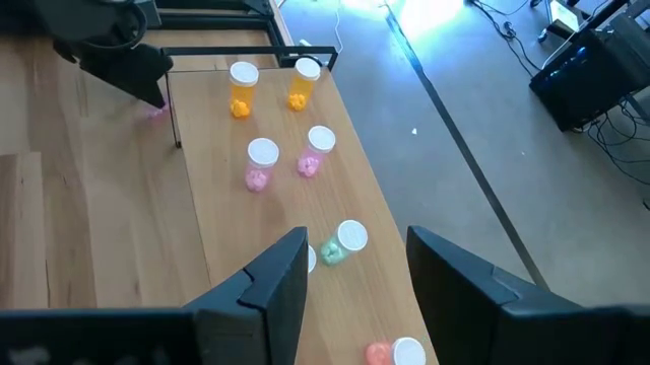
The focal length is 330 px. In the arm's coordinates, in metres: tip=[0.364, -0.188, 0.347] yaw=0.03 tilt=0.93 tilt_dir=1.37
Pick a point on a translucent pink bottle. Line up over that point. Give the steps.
Translucent pink bottle: pixel (321, 137)
Where the gripper would land: (252, 339)
Error right in the picture ≈ 0.023 m
Error up in the picture ≈ 0.153 m
Picture right, in the arm's axes = (cos(yaw), sin(yaw)) = (cos(0.03), sin(0.03)) = (1.000, 0.030)
Picture up, in the arm's axes = (-sin(yaw), cos(yaw)) = (-0.030, 1.000)
Move = error right × picture right + error up × picture up = 0.023 × (1.000, 0.030) + 0.153 × (-0.030, 1.000) = (0.018, 0.154) m
New position = tip + move = (0.364, -0.188) + (0.018, 0.154) = (0.382, -0.034) m
Length of the move = √(0.018² + 0.154²) = 0.155 m
Lined up before moving (within 0.02 m)? 0.155 ≥ 0.02, so no
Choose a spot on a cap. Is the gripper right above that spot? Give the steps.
Cap: pixel (262, 147)
Where the gripper would land: (252, 339)
Error right in the picture ≈ -0.030 m (measured parallel to the ground, though from here the point appears right of the landing spot)
Error up in the picture ≈ 0.129 m
Picture right, in the arm's axes = (cos(yaw), sin(yaw)) = (cos(0.03), sin(0.03)) = (1.000, 0.030)
Picture up, in the arm's axes = (-sin(yaw), cos(yaw)) = (-0.030, 1.000)
Move = error right × picture right + error up × picture up = -0.030 × (1.000, 0.030) + 0.129 × (-0.030, 1.000) = (-0.034, 0.128) m
New position = tip + move = (0.364, -0.188) + (-0.034, 0.128) = (0.330, -0.060) m
Length of the move = √((-0.034)² + 0.128²) = 0.132 m
Lined up (within 0.02 m)? 0.132 ≥ 0.02, so no
